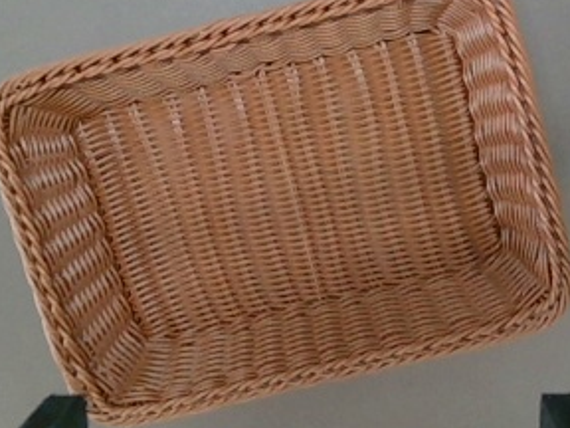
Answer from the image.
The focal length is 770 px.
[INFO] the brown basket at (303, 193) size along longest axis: 13.5 in
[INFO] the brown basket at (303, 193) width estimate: 9.6 in
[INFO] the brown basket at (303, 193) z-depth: 21.6 in
